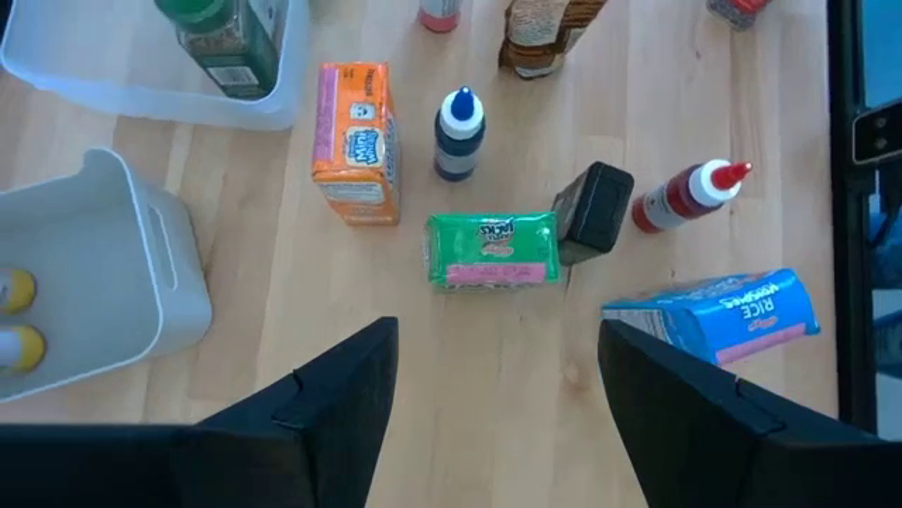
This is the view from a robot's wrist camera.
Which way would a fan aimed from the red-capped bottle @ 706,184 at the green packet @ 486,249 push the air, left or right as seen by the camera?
left

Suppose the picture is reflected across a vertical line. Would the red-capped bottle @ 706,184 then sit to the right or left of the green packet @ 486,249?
left

